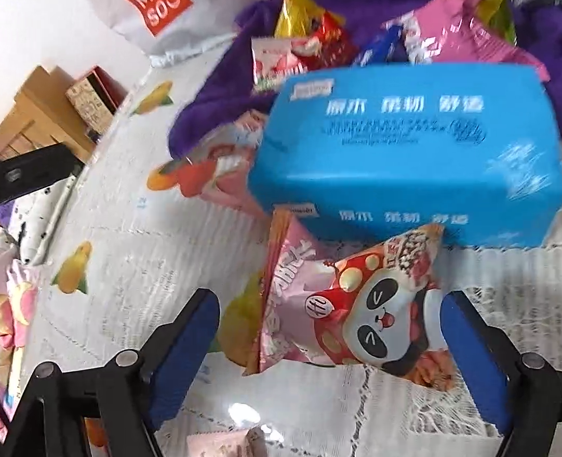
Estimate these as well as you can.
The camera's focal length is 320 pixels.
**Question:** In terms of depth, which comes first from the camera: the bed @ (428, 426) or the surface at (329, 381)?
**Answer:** bed @ (428, 426)

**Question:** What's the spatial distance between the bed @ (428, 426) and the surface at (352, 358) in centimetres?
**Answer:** 5.7

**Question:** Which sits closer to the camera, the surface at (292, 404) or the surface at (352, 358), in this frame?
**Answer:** surface at (352, 358)

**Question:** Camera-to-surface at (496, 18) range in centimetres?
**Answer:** 15.5

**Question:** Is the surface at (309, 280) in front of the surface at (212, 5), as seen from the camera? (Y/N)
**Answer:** Y

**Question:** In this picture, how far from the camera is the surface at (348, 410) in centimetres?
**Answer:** 14.0

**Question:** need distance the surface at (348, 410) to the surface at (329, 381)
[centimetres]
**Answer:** 1.9

